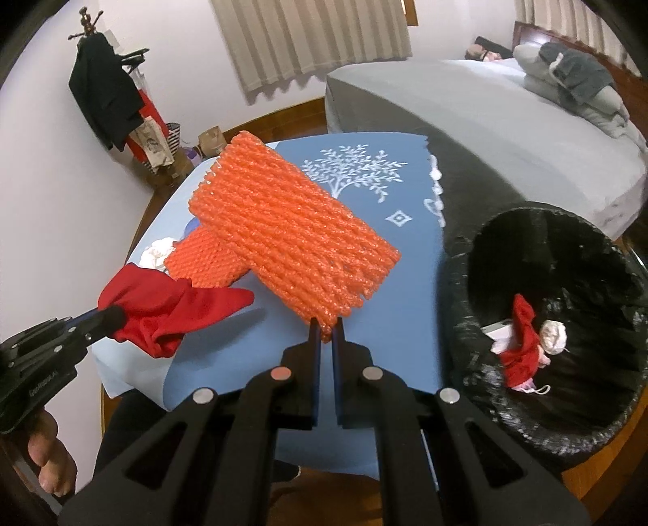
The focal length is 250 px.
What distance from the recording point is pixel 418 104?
0.693 metres

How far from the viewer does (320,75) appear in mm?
1706

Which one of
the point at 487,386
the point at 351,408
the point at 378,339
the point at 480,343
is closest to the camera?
the point at 351,408

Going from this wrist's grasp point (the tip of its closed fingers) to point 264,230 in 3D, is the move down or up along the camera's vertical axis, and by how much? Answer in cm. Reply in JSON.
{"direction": "up", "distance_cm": 5.5}

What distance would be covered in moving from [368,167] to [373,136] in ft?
0.401

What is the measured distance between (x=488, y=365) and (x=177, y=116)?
8.138 feet

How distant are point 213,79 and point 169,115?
50.8cm

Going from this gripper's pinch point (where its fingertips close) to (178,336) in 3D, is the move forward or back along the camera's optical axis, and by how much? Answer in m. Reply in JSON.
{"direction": "forward", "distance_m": 0.030}

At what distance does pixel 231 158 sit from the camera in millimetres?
137

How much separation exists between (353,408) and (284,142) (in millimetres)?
575

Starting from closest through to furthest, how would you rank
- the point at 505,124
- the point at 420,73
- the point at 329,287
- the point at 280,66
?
the point at 329,287, the point at 505,124, the point at 420,73, the point at 280,66

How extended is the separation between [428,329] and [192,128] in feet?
7.865

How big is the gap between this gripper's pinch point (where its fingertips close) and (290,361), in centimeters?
4.5

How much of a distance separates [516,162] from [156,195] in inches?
81.69

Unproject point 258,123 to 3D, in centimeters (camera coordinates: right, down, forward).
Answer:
(-59.8, -127.5, 190.7)

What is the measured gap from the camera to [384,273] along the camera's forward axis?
124 mm

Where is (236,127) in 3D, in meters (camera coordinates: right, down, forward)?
(-0.803, -1.244, 1.890)

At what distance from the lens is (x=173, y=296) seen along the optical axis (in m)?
0.163

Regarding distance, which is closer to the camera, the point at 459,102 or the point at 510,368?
the point at 510,368

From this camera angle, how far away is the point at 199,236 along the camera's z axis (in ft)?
0.997

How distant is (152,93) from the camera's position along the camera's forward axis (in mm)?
1336

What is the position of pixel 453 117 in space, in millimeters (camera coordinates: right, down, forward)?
(385, -446, 580)

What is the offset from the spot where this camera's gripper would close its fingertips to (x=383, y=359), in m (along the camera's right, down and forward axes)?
(0.053, 0.051, 0.086)

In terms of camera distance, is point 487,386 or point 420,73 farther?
point 420,73

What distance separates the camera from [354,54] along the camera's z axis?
1.540m

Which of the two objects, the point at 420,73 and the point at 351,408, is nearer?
the point at 351,408

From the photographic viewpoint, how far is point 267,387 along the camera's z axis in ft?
0.229
